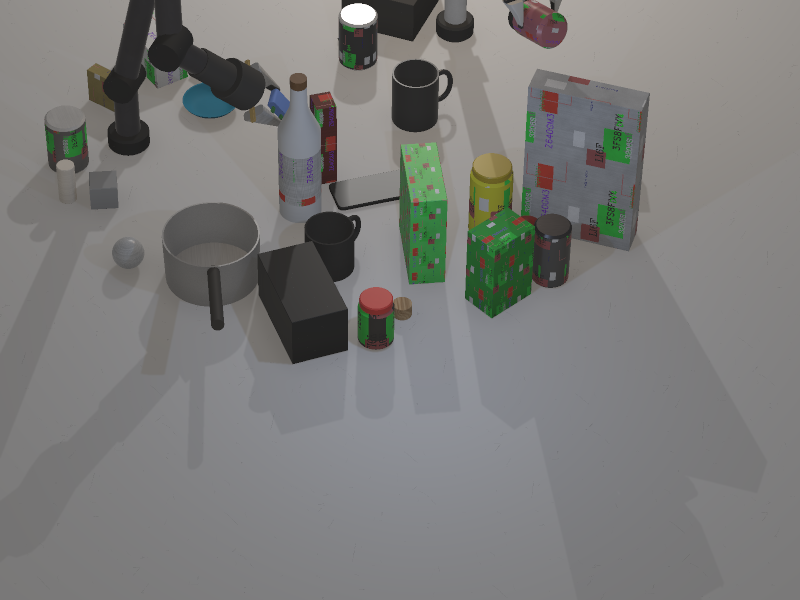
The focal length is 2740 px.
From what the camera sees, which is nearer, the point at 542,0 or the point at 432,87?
the point at 432,87

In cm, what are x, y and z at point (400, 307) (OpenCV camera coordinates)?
(0.1, 1.3, 471.4)

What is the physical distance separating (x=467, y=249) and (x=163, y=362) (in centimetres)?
55.3

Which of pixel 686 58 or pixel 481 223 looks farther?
pixel 686 58

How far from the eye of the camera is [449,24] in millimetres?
5282

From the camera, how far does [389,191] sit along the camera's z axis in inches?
195.34

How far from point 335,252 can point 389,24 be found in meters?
0.710

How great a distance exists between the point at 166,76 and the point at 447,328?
84.2 cm

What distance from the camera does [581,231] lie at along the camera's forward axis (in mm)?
4868

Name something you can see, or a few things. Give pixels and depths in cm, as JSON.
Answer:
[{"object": "can", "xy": [358, 36], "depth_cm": 516.9}, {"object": "plug", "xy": [278, 103], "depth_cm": 486.6}]

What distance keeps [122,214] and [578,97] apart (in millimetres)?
863

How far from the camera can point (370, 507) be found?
440.7 cm

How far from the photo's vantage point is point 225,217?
15.811 feet

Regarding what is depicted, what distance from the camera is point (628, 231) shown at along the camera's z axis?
190.23 inches

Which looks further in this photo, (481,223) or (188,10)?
(188,10)

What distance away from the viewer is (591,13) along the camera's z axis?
17.621 feet

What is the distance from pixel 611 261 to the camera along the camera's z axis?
4844mm

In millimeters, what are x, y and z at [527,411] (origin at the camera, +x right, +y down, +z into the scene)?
(213, 186, 4570)
